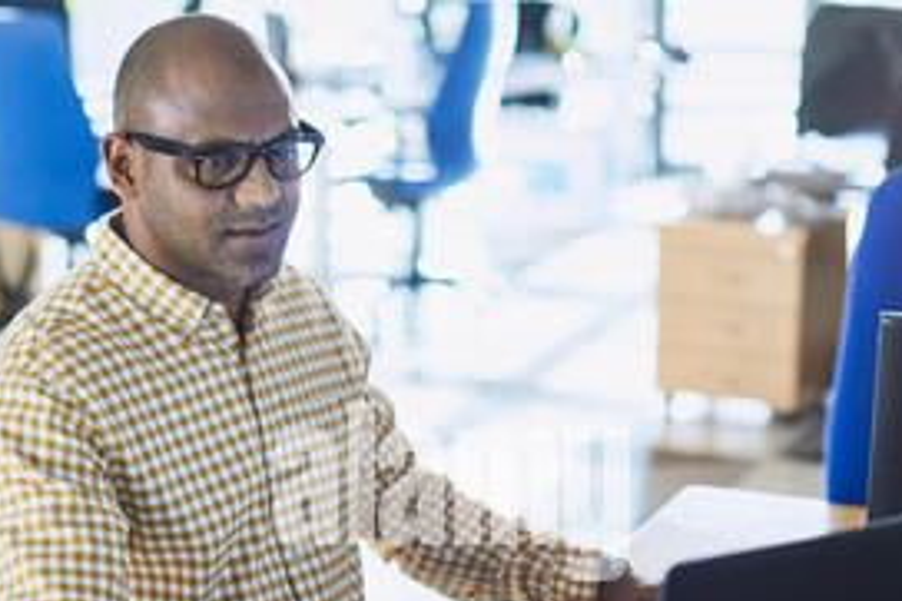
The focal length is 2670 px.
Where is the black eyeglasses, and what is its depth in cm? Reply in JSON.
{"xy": [240, 157], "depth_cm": 241.4}
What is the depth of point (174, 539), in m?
2.426
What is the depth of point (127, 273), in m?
2.471
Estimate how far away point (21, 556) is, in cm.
226.8
